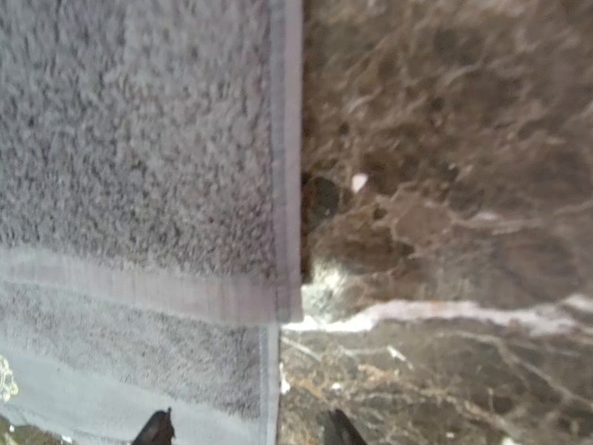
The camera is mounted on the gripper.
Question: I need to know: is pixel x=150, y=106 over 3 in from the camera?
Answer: yes

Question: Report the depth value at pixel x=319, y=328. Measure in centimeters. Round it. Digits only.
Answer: 12

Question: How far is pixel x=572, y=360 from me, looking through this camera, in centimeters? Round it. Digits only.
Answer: 11

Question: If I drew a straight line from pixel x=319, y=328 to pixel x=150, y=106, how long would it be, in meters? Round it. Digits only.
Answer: 0.10

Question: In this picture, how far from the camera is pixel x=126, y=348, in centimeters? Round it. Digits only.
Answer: 15

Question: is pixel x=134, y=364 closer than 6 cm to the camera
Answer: no

